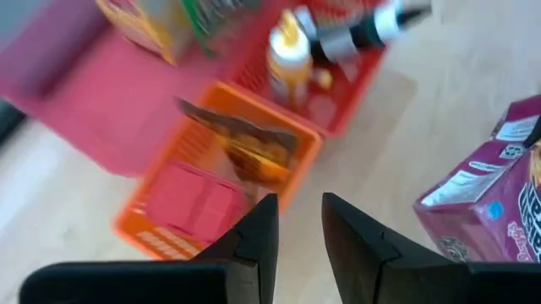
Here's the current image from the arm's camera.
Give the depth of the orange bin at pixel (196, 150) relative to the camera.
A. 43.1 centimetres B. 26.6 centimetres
B

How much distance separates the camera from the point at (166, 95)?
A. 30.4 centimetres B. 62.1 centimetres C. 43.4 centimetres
A

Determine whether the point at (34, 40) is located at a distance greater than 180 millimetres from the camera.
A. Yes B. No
A

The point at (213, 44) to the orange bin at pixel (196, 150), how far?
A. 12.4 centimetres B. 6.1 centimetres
A

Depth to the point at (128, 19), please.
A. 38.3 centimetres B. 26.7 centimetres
B

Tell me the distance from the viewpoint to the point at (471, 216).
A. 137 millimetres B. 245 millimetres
A

